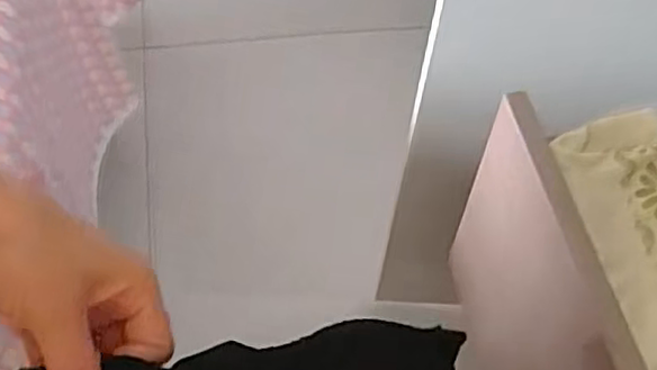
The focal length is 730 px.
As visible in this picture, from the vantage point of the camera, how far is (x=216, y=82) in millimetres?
1277

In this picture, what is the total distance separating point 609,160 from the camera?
1.723 ft

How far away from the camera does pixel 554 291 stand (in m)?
0.53

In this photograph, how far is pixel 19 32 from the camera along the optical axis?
2.125 ft

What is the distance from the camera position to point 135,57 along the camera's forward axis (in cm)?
122.9

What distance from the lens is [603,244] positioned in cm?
49.9
